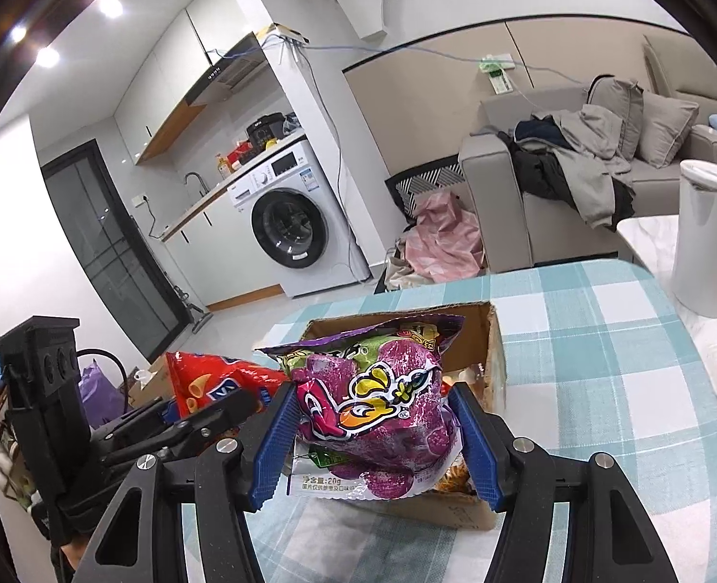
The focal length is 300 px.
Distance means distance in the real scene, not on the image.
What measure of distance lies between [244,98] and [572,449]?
2.297 m

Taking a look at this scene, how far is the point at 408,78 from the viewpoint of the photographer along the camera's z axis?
52.79 inches

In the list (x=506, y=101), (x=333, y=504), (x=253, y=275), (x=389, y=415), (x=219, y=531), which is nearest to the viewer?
(x=219, y=531)

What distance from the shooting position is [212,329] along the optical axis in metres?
2.051

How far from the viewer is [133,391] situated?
105.8 cm

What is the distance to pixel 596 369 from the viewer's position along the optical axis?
197 mm

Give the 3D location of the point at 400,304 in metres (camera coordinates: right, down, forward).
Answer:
(0.062, 0.019, 0.431)

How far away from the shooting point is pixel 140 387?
1051mm

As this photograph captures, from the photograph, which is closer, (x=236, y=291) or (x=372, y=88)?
(x=372, y=88)

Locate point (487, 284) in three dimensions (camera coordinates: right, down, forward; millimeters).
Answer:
(177, -12, 380)

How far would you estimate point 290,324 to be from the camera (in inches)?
21.38

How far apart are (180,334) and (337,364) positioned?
2.556 m

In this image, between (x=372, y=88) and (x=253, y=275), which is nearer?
(x=372, y=88)

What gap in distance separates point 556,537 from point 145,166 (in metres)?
3.027

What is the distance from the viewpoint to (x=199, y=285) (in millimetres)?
2218

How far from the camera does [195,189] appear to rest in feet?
7.263

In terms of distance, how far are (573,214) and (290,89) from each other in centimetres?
137.7

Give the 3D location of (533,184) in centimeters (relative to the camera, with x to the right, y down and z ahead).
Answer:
(56.5, -36.3, 79.8)

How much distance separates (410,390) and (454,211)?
1.512 metres

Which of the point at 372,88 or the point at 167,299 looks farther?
the point at 167,299

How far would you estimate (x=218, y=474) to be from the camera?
0.060 m

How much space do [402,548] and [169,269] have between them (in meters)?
2.592

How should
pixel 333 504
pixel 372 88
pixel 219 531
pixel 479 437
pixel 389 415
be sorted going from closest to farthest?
1. pixel 219 531
2. pixel 479 437
3. pixel 389 415
4. pixel 333 504
5. pixel 372 88
